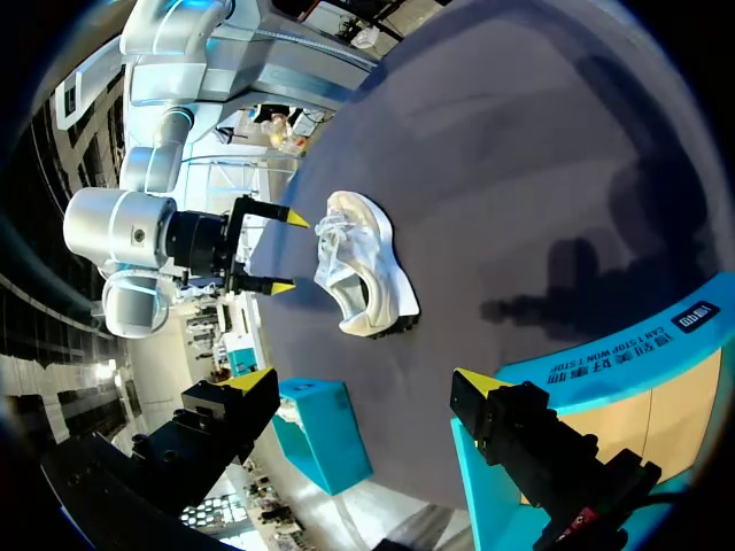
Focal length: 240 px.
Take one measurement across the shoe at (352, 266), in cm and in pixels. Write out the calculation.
Physical span ≈ 13.6 cm
Edge pixels: (315, 279), (392, 253)
Apparent span = √((392 − 315)² + (279 − 253)²) = 81 px
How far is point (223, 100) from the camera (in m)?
0.511
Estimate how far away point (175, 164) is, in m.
0.428
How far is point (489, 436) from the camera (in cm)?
6.4
